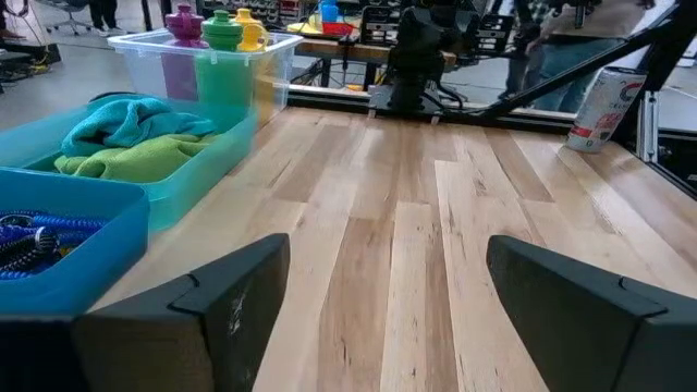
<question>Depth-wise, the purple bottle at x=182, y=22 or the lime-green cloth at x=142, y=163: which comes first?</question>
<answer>lime-green cloth</answer>
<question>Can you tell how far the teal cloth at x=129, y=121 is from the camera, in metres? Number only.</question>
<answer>0.443</answer>
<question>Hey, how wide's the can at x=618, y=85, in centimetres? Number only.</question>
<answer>7.4</answer>
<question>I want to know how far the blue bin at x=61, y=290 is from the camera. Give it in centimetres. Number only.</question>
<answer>25.0</answer>
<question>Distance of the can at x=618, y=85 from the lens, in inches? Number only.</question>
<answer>25.1</answer>
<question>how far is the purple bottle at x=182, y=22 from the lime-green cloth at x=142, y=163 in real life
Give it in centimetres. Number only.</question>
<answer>30.9</answer>
